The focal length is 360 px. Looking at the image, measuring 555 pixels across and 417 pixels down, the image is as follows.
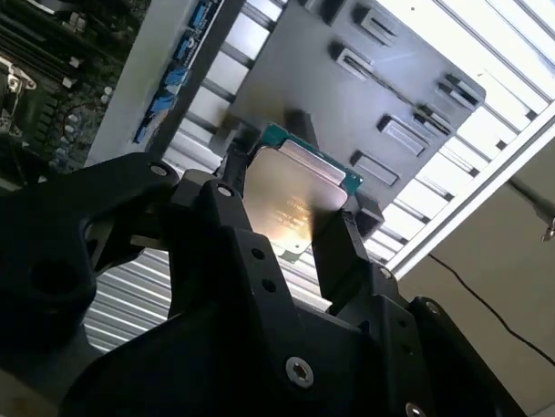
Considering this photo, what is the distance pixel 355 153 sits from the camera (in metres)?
0.40

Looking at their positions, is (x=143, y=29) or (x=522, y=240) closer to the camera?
(x=143, y=29)

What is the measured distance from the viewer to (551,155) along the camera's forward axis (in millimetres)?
1313

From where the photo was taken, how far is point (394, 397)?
6.8 cm

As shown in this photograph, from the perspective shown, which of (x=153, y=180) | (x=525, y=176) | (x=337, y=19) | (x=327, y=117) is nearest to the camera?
(x=153, y=180)

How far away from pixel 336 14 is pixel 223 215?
0.26 meters

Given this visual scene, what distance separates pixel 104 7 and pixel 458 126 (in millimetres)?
361

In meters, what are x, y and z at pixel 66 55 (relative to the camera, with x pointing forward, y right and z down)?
(0.319, -0.189, -0.137)

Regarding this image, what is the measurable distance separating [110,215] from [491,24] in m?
0.40

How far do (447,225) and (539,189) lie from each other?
1225 millimetres

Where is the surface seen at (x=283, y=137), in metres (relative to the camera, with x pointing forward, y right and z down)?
(0.134, 0.002, -0.026)

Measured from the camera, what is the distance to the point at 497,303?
1.69 metres

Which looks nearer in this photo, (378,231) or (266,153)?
(266,153)

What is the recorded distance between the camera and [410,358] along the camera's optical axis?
0.08 metres

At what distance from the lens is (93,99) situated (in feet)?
1.13

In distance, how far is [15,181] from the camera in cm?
38.9

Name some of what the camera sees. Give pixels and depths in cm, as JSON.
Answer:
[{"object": "cpu", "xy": [292, 197], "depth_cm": 14.5}, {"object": "grey tray", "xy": [349, 83], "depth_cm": 36.0}]

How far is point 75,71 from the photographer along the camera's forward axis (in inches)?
12.72
